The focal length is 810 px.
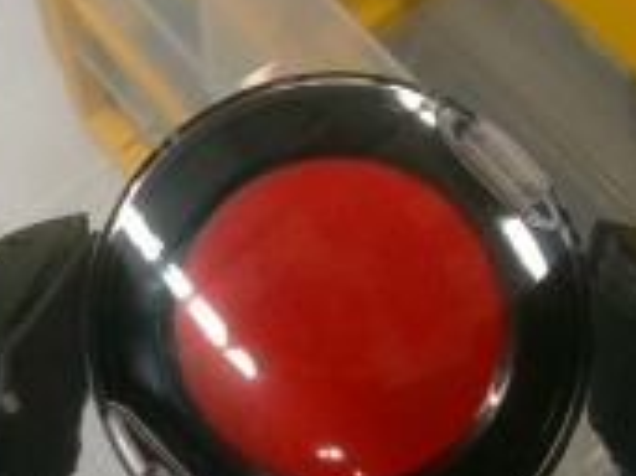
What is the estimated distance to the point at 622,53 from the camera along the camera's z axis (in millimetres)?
125

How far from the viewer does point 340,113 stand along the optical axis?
0.087 metres

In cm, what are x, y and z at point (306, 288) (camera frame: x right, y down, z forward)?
(-0.1, 0.5, 8.5)

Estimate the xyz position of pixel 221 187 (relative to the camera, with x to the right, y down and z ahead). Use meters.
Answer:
(-0.010, -0.005, 0.086)

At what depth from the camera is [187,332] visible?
0.282 ft

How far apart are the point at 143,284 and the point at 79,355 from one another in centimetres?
1.1

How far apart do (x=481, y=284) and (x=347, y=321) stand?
0.049 ft

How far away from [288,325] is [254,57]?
99 mm

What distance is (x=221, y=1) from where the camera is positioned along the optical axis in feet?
0.546

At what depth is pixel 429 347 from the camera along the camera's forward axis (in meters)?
0.086

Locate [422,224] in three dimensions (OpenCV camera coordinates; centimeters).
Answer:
(1.1, -0.1, 8.7)

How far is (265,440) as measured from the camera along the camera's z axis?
0.278ft

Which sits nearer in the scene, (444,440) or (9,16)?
(444,440)

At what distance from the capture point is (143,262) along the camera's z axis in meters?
0.087

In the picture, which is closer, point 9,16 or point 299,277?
point 299,277

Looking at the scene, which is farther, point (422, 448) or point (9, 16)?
point (9, 16)

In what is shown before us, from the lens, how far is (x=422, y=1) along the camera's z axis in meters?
0.242

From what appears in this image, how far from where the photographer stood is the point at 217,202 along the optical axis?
8.6cm

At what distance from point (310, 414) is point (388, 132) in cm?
3.1

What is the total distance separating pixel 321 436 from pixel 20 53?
99 millimetres
